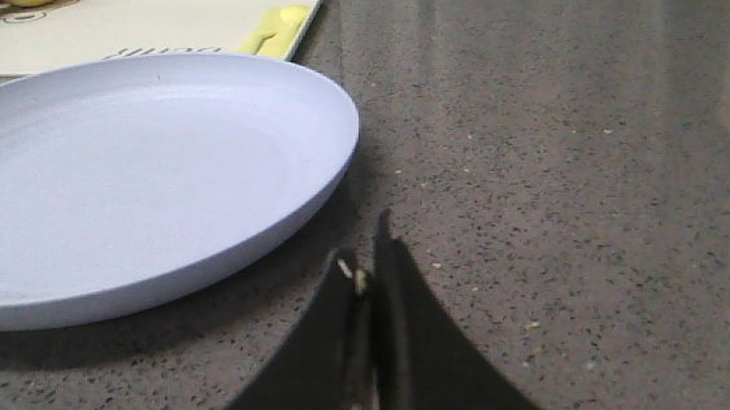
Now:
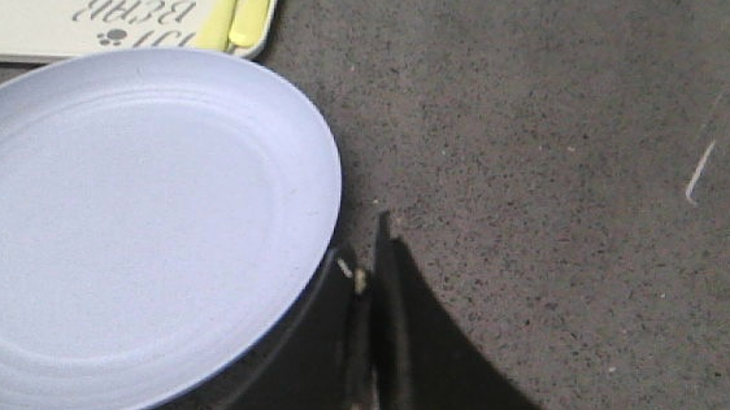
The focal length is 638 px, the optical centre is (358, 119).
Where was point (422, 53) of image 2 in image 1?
[444, 74]
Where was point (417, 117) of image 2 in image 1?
[440, 114]
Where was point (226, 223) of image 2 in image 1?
[236, 188]
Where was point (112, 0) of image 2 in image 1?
[141, 49]
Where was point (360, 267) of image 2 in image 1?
on the gripper
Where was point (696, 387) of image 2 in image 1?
out of view
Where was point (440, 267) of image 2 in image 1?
[472, 219]
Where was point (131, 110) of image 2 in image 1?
[148, 111]
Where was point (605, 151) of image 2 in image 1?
[645, 132]
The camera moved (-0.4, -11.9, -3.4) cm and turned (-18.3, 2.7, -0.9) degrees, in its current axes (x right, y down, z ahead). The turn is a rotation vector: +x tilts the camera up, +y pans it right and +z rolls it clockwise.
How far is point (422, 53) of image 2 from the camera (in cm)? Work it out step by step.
In image 1: (444, 74)
Lens distortion: small
Without the rotation = (444, 74) rotated by (18.3, -2.7, 0.9) degrees = (421, -141)
Disparity in y = -141 − 53 = -194 px
Pixels from centre = -141 − 119 = -260 px
Depth = (focal length × move down − pixels from centre × move ahead) ÷ disparity = (638 × (-11.9) − (-260) × (-3.4)) ÷ (-194) = (-7592.2 − 884) ÷ (-194) = -8476.2 ÷ (-194) = 43.7 cm
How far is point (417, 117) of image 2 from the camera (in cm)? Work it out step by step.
In image 1: (440, 114)
Lens distortion: small
Without the rotation = (440, 114) rotated by (18.3, -2.7, 0.9) degrees = (415, -96)
Disparity in y = -96 − 117 = -213 px
Pixels from centre = -96 − 119 = -215 px
Depth = (focal length × move down − pixels from centre × move ahead) ÷ disparity = (638 × (-11.9) − (-215) × (-3.4)) ÷ (-213) = (-7592.2 − 731) ÷ (-213) = -8323.2 ÷ (-213) = 39.1 cm
